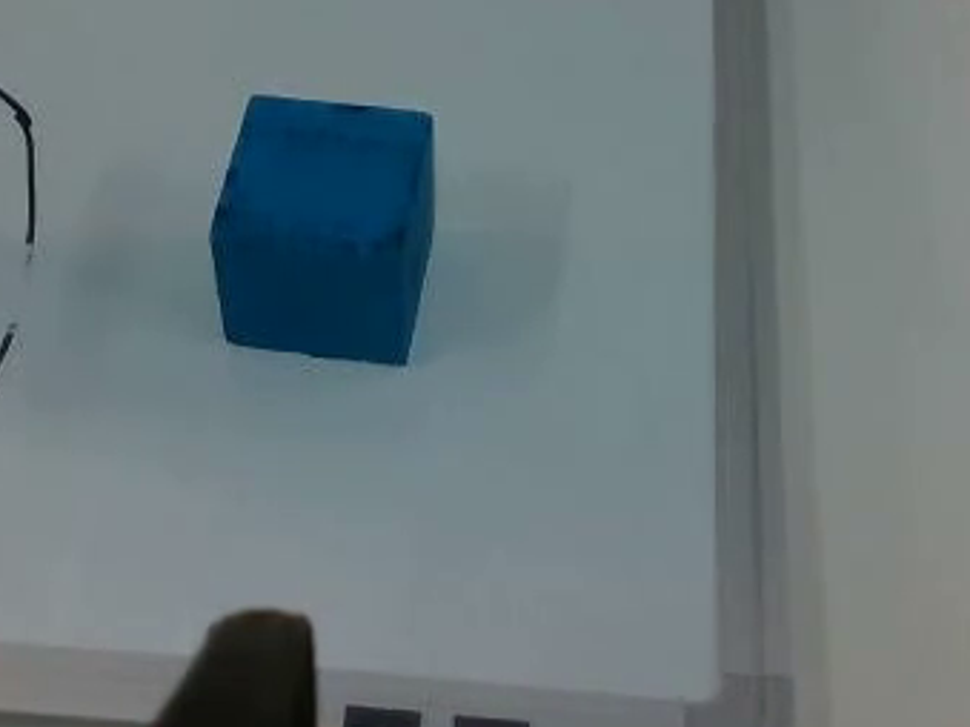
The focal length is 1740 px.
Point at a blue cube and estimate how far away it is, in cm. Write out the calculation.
Location: (324, 213)
Edge pixels: (309, 352), (335, 105)
Size in pixels = sqrt((335 - 309)^2 + (352 - 105)^2) = 248 px
Actual size: about 6.6 cm
Distance from the camera = focal length * actual size / size in pixels = 1740 * 6.6 / 248 = 46.3 cm
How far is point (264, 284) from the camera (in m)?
0.444
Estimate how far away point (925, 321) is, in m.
0.471
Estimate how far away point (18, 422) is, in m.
0.458
